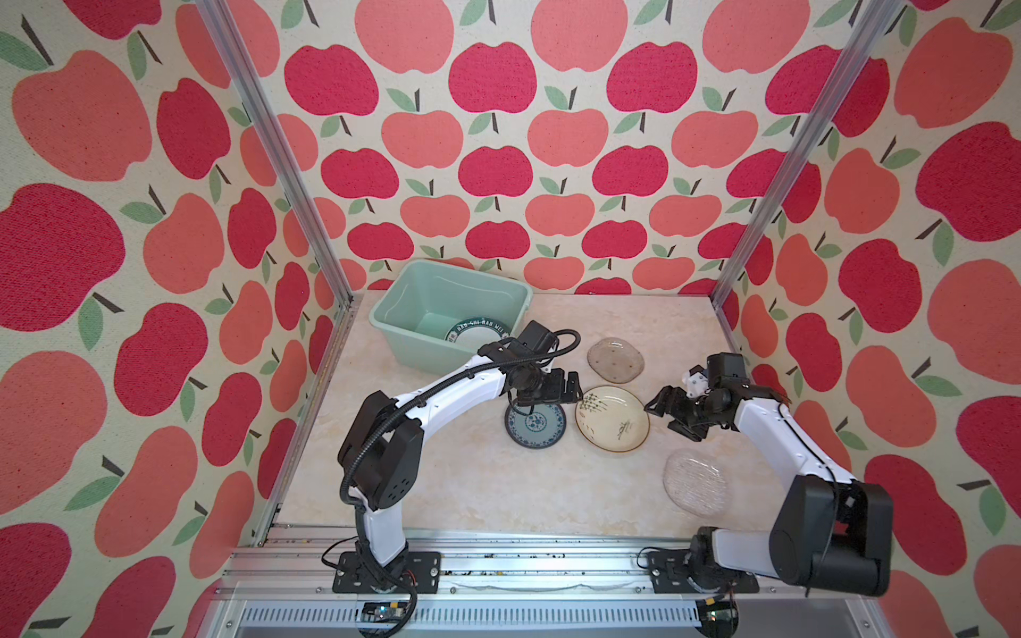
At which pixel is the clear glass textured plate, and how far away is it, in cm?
(697, 483), 86.9 cm
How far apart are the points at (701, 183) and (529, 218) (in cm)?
44.3
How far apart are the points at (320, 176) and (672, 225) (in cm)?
93.5
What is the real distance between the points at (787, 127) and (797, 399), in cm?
62.3
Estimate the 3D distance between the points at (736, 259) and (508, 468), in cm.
87.5
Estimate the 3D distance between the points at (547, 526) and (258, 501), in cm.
63.2
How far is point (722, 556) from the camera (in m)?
0.628
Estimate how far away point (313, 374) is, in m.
1.092
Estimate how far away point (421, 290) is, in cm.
107.9
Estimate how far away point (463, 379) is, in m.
0.576
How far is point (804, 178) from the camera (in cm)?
93.0
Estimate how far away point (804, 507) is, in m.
0.429
